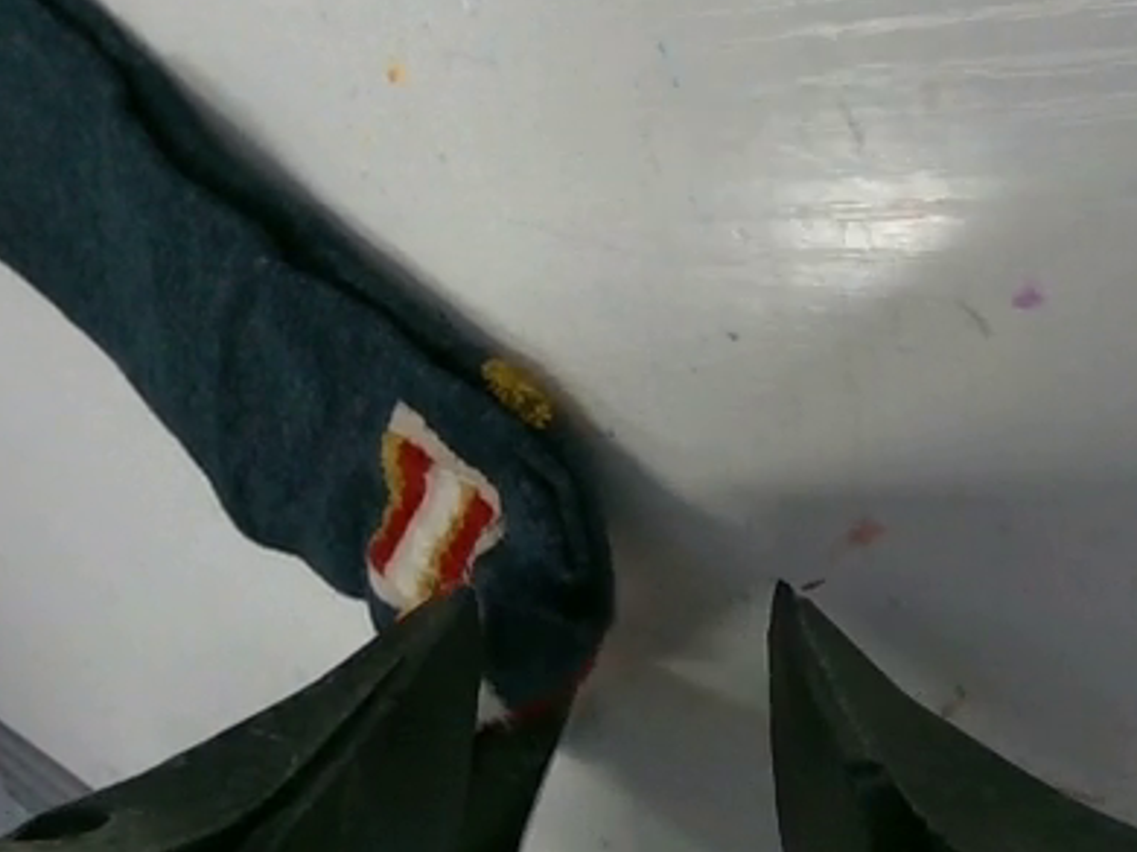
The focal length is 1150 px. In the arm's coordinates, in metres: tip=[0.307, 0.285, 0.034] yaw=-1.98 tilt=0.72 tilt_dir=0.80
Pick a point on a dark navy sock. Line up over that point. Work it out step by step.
Dark navy sock: at (368, 442)
Where the gripper would land: (734, 528)
Gap right in the image ≈ -0.069 m
Gap up in the image ≈ -0.008 m, after correcting for the viewing angle (in raw pixels, the point is above the landing spot)
Image right, in the arm's axes = (cos(yaw), sin(yaw)) = (cos(-1.98), sin(-1.98)) = (-0.398, -0.917)
Image up, in the arm's axes = (-sin(yaw), cos(yaw)) = (0.917, -0.398)
Move = gap right × image right + gap up × image up = -0.069 × (-0.398, -0.917) + (-0.008) × (0.917, -0.398) = (0.020, 0.066) m
Target = tip + move = (0.307, 0.285) + (0.020, 0.066) = (0.327, 0.351) m
Distance to move = √(0.020² + 0.066²) = 0.069 m
Already lined up (within 0.02 m)? 0.069 ≥ 0.02, so no
